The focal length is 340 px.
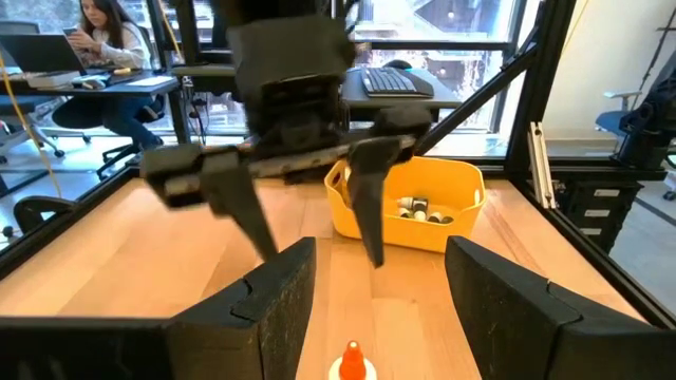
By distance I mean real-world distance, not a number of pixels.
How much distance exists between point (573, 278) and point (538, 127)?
0.950ft

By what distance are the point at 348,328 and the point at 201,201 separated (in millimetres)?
206

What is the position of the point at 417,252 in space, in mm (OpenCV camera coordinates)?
(101, 78, 450)

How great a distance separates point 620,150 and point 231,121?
2.987 m

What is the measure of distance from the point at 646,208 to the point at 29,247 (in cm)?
300.4

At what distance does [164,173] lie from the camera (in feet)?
0.631

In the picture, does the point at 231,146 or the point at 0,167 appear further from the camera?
the point at 0,167

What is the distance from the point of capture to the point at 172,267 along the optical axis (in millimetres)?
419

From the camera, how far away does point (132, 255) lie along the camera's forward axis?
17.18 inches

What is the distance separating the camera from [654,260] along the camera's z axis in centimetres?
174.2

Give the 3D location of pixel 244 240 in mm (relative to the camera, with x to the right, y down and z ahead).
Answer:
(-133, 64, 473)

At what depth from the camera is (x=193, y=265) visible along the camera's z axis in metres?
0.423

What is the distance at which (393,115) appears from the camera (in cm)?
23.3

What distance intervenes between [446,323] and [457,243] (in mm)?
288

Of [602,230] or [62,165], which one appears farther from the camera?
[62,165]

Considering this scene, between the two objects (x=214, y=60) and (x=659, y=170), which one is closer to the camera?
(x=659, y=170)

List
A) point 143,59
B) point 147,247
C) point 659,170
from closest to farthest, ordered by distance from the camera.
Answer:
point 147,247
point 659,170
point 143,59

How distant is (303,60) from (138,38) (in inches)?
100.64

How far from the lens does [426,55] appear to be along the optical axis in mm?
3164

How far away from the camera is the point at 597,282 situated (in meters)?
0.400

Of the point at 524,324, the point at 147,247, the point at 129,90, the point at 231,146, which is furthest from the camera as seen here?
the point at 129,90

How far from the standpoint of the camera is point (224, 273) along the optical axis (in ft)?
1.346

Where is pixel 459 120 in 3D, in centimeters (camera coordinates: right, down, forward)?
(20.5, -12.6, 58.9)
